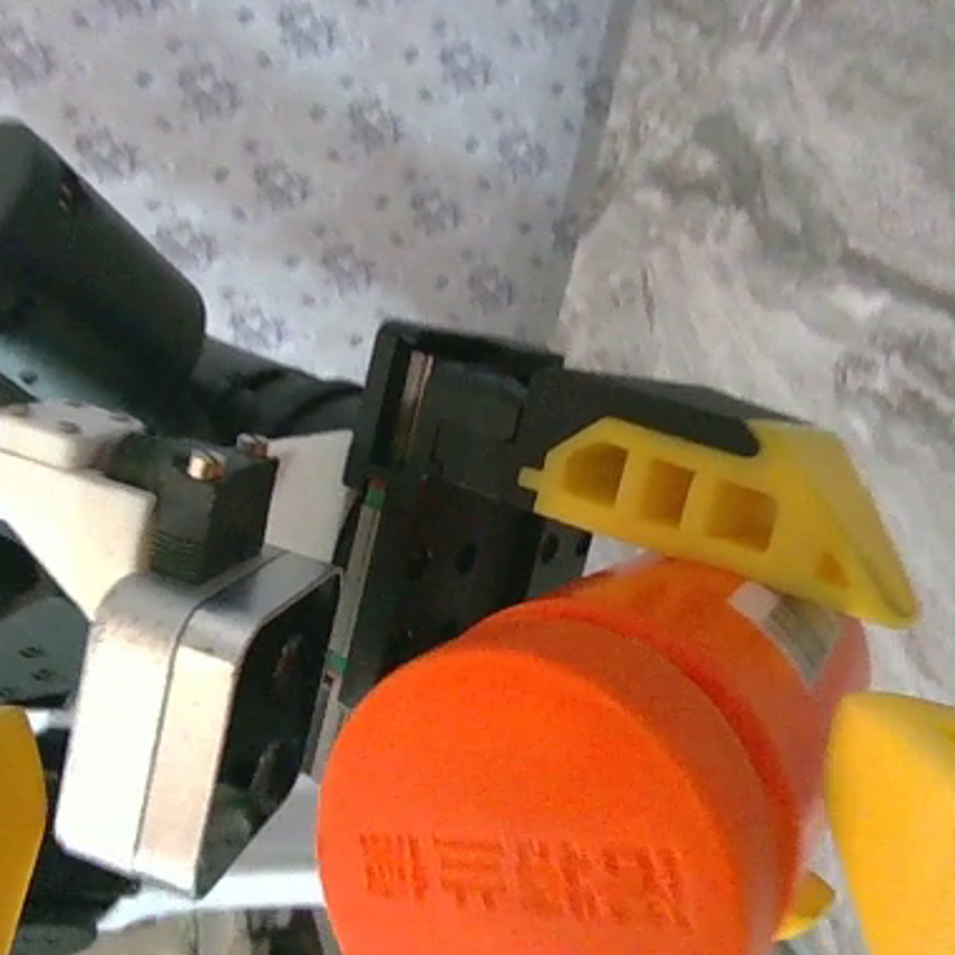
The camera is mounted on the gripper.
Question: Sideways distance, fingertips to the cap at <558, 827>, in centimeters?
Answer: 1.3 cm right

